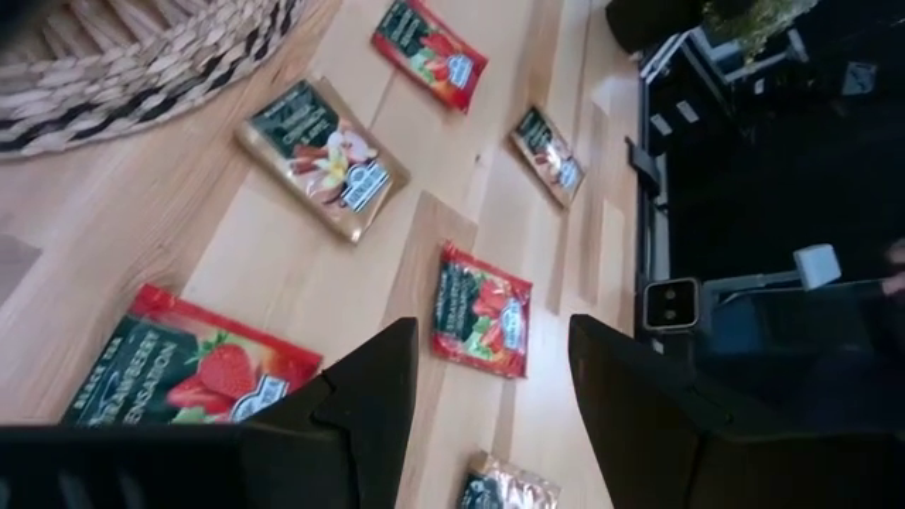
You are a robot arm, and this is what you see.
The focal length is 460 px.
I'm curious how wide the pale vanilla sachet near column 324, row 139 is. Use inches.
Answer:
2.9 inches
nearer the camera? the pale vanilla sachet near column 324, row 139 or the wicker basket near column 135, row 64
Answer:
the wicker basket
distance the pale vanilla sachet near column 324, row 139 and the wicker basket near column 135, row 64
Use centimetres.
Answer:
8.2 centimetres
